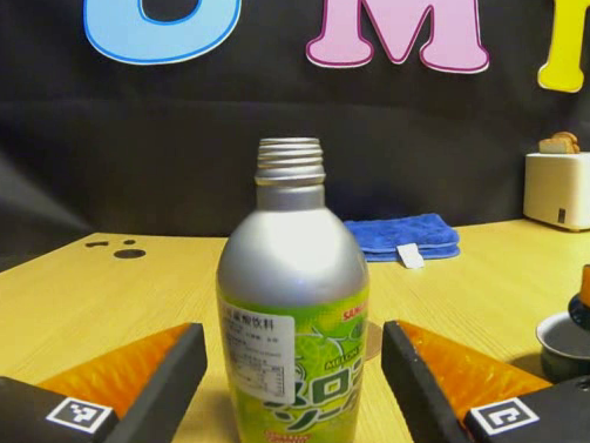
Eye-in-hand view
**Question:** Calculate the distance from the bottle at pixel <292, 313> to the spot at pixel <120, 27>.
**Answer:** ~58.6 cm

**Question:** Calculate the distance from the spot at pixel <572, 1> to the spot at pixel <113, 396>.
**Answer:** ~102.8 cm

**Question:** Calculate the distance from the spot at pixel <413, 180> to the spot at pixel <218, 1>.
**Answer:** ~49.2 cm

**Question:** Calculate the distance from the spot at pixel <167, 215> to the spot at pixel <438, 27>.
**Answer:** ~61.8 cm

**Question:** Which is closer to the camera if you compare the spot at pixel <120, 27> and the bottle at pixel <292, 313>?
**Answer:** the bottle at pixel <292, 313>

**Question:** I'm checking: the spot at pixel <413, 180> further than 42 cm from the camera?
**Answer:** yep

